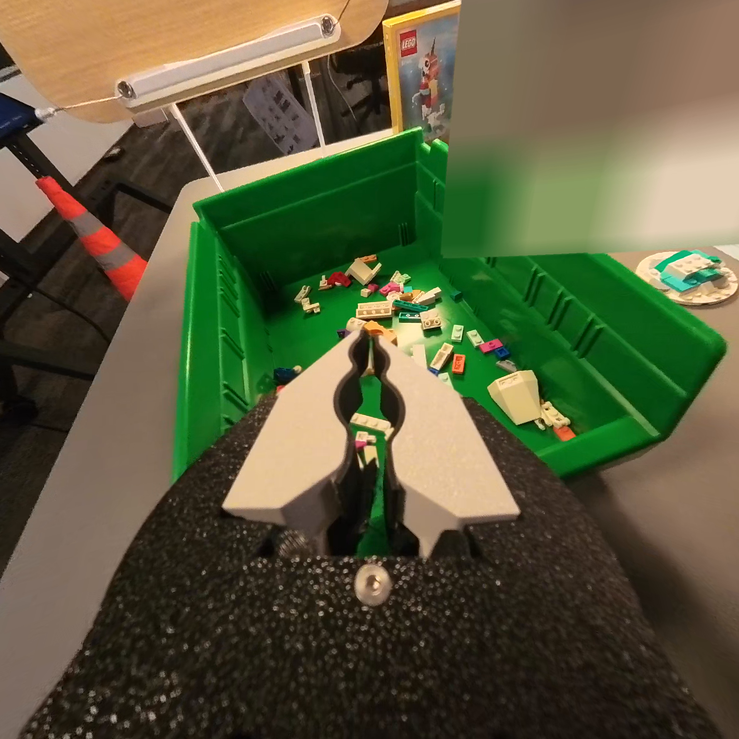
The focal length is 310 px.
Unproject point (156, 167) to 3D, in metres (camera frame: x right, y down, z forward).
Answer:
(-2.031, -1.921, 2.950)

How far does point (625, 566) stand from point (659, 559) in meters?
0.017

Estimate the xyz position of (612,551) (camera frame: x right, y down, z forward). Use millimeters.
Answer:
(130, 97, 165)

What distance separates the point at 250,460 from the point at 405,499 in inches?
1.49

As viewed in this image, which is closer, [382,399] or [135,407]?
[382,399]

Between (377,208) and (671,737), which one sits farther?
(377,208)

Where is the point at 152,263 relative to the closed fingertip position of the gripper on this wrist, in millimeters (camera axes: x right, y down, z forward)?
(-300, -132, 275)

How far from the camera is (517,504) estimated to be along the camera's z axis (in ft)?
0.217

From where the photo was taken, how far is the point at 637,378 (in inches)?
5.80

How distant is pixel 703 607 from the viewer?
148mm

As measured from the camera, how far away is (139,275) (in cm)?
118.2

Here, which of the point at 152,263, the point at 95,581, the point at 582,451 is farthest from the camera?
the point at 152,263

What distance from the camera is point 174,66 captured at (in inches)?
10.74

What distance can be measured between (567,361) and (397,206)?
0.747 feet

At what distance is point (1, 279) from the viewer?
6.244 ft

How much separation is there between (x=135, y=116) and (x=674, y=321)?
44.6 centimetres

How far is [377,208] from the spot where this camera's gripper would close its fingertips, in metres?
0.217

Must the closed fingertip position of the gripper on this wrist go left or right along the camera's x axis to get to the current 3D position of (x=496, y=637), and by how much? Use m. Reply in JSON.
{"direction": "right", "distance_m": 0.018}

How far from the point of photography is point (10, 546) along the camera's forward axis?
3.337ft

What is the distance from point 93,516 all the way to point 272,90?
2400 millimetres

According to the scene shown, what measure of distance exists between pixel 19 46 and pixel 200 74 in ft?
0.460

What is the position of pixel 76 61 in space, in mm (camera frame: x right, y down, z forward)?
(-255, -268, 270)

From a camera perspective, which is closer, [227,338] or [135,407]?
[227,338]

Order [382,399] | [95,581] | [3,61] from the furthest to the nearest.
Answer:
1. [3,61]
2. [95,581]
3. [382,399]

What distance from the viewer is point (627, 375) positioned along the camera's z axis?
0.497 ft

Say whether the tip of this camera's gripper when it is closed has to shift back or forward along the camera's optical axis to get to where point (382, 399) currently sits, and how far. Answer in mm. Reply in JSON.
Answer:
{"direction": "back", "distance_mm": 44}

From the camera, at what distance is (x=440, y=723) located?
3.7cm
